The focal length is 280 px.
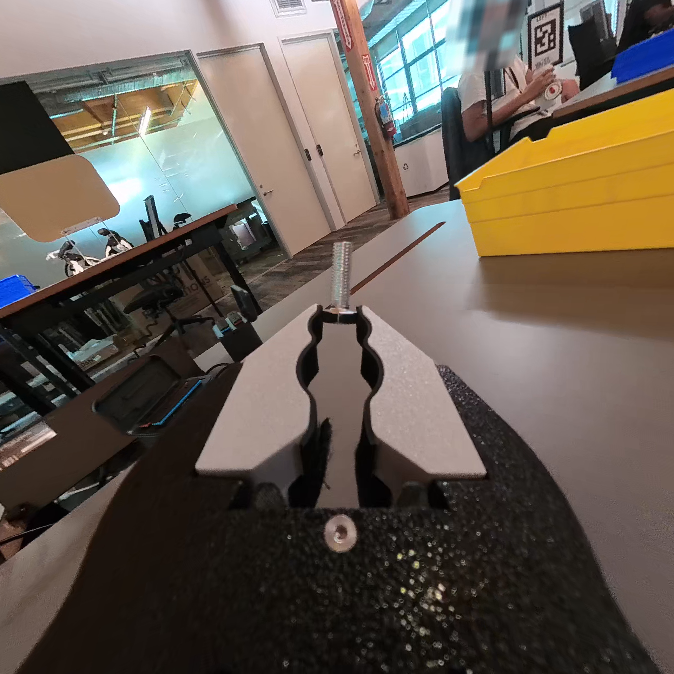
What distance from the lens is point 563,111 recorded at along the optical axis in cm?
123.3

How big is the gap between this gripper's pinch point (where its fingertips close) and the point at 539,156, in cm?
49.0

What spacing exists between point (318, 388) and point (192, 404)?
0.22m

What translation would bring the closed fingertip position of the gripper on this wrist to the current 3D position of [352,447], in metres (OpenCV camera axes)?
(0.011, 0.099, 0.062)

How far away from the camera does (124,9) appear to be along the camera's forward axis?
2.68 meters

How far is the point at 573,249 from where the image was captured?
1.027ft

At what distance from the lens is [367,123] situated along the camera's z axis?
125.76 inches

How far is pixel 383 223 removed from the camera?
3.78m

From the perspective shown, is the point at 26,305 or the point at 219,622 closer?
the point at 219,622

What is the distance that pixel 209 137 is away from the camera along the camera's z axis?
3372mm

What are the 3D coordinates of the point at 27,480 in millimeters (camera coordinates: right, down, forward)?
(-369, 170, 337)

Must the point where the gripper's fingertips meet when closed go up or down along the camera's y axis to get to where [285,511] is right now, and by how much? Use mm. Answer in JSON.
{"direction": "down", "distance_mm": 48}

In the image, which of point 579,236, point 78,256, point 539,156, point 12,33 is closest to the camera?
point 579,236

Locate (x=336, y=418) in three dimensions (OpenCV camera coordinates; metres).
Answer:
(-0.001, 0.071, 0.245)

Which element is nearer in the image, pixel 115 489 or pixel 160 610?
pixel 160 610

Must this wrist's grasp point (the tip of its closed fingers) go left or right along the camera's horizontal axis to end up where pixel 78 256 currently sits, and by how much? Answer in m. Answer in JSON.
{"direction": "left", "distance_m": 1.400}

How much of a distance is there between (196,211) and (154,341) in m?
1.60

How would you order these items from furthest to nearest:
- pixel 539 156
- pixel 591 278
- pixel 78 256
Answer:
pixel 78 256, pixel 539 156, pixel 591 278

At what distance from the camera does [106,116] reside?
284.8 centimetres

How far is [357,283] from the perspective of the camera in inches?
19.45

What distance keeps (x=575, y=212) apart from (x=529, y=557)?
357 millimetres

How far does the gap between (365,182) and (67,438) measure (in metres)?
5.38

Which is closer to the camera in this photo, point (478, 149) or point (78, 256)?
point (78, 256)

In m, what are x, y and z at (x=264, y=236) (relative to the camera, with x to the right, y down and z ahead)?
(-1.073, -1.487, 4.165)

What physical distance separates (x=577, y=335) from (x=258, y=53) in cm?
497.6

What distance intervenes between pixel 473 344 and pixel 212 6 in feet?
15.90

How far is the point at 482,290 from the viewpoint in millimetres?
325
